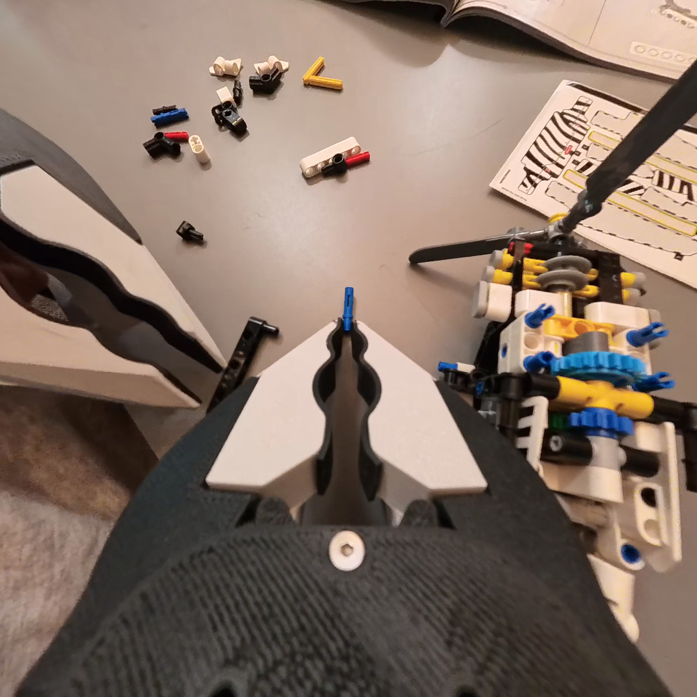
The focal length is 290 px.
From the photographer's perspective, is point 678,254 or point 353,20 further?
point 353,20

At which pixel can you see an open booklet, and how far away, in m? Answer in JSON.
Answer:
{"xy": [565, 34], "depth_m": 0.195}

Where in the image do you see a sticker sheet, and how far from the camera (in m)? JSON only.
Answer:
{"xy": [535, 166], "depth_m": 0.177}

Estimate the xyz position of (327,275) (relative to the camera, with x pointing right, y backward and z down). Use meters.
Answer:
(-0.012, -0.166, -0.042)

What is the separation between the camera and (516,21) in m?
0.20

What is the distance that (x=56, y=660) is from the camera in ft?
0.14

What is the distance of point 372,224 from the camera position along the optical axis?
0.569 feet

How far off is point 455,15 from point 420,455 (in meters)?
0.29

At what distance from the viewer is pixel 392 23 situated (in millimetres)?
217

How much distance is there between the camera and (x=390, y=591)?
0.04 m

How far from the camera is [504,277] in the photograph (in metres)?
0.12

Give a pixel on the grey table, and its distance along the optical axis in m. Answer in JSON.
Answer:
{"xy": [286, 241], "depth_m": 0.174}

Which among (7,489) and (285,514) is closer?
(285,514)

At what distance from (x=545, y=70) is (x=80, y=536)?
1.203 feet

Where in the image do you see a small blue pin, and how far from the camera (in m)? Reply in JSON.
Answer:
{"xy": [349, 307], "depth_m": 0.153}

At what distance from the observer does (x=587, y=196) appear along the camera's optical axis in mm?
106

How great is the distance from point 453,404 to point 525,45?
27.3 centimetres

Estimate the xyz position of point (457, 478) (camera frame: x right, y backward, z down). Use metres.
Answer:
(0.024, -0.066, 0.029)

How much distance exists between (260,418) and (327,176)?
0.540 ft

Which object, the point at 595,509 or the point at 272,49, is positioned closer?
the point at 595,509

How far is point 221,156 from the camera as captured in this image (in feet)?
0.64

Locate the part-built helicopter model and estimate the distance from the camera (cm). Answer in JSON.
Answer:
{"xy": [565, 377], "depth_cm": 8.7}
